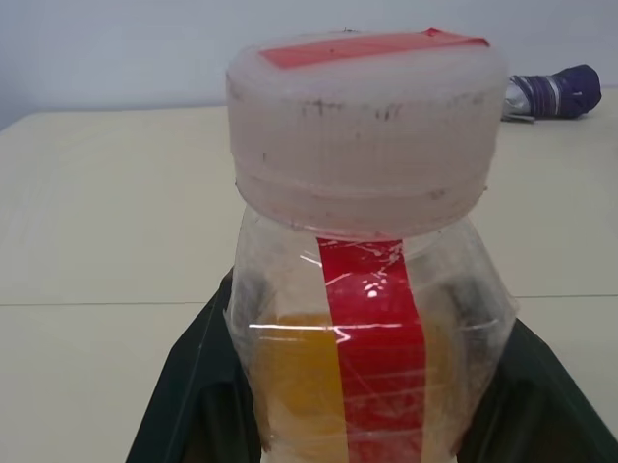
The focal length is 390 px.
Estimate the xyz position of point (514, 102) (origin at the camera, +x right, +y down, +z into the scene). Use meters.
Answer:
(0.235, -0.148, 0.440)

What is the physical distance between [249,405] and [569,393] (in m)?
0.05

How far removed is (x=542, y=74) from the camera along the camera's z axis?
20.68 inches

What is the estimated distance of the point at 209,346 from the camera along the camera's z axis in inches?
2.59

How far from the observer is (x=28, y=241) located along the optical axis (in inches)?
12.71

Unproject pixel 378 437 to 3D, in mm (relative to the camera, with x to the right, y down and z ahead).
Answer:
(12, 34, 64)

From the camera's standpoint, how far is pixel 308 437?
0.07 metres

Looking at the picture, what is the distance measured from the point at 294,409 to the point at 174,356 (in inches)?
0.86

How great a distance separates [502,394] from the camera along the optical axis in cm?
6.4

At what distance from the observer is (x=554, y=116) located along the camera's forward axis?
45.0 cm

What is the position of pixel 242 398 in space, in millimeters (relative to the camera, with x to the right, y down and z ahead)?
(-11, 27, 62)

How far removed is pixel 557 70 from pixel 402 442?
0.62 metres

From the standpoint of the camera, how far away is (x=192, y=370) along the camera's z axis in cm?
6.1

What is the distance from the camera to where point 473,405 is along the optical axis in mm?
66

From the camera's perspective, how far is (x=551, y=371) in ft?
0.21
